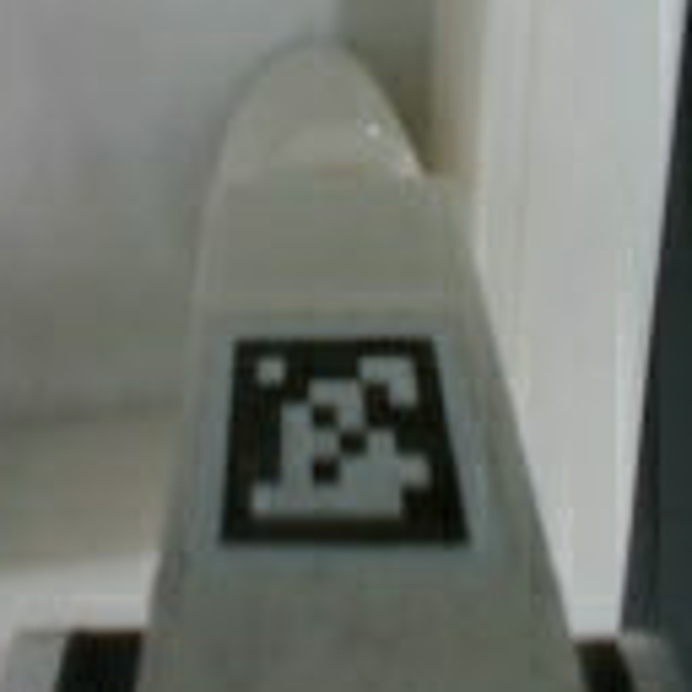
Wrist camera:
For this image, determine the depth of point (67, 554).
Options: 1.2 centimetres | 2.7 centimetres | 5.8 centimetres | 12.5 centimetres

12.5 centimetres

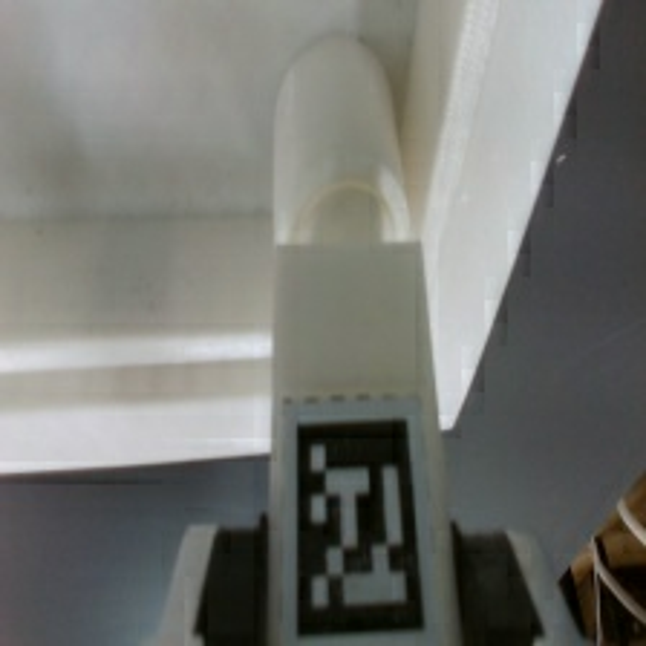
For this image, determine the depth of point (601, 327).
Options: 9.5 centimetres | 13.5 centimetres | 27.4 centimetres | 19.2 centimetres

19.2 centimetres

